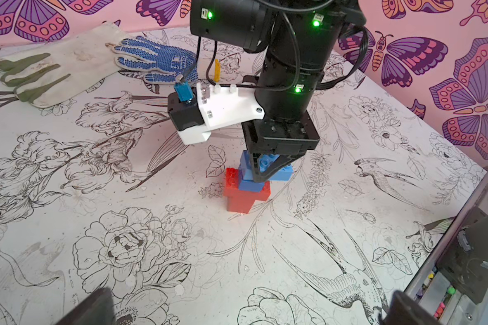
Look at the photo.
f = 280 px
How far is it, along the gripper's heading, from the fingertips to the red side stub seen at (231, 178)? Tell me briefly.
It's 10 inches.
Estimate how far the red side stub seen at (231, 178) sits to the left or right of the gripper tips. Tell me briefly.
Approximately 1 inch left.
